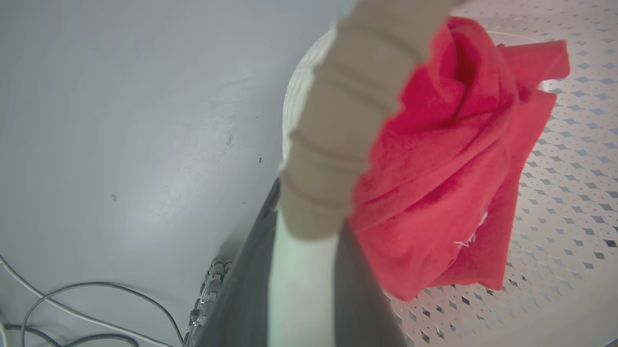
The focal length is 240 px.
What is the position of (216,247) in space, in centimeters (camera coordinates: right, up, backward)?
(-18.7, -16.8, -48.1)

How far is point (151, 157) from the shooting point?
1.400ft

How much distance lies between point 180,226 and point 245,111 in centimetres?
25.9

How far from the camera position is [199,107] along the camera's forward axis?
43.2cm

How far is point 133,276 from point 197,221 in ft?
0.580

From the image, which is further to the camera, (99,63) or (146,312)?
(146,312)

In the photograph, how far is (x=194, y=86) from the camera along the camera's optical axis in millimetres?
426

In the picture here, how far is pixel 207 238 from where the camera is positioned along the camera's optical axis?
0.474 m

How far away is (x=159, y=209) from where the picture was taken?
0.446m

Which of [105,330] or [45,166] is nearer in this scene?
[45,166]

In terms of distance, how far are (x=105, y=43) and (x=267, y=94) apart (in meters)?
0.285

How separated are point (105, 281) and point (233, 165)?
356mm

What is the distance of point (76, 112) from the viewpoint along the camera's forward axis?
1.296 feet

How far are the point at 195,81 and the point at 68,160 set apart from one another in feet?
0.875

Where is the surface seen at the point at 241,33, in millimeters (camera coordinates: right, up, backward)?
(-118, 238, -421)

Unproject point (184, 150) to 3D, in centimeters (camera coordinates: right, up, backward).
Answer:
(-22.8, 2.8, -43.6)

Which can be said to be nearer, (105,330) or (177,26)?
(177,26)

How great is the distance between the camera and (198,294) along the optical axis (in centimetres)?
49.4

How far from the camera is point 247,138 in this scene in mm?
451

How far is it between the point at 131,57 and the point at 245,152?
25.4 cm

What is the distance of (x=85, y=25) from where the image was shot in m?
0.374
